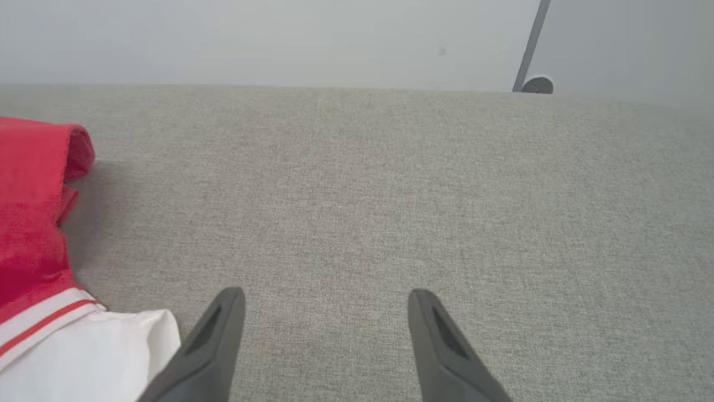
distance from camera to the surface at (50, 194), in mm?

approximately 182 millimeters

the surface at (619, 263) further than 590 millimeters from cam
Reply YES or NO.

NO

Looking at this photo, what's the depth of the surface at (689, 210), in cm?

approximately 28.0 centimeters

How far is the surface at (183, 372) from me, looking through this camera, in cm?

approximately 7.4 centimeters

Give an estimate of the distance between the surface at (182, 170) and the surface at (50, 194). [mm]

approximately 98 millimeters

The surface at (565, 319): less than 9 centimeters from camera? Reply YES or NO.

NO

